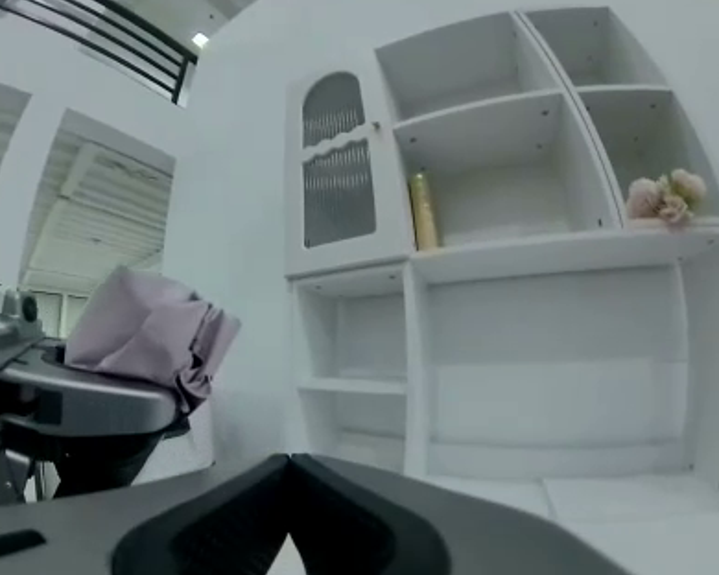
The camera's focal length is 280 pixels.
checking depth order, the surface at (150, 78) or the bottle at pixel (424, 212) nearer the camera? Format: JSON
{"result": "bottle at pixel (424, 212)"}
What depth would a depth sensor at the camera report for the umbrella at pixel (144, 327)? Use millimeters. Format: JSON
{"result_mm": 116}
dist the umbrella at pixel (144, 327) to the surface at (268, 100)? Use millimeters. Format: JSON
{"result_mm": 1490}
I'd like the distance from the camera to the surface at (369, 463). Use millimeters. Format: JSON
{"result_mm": 716}
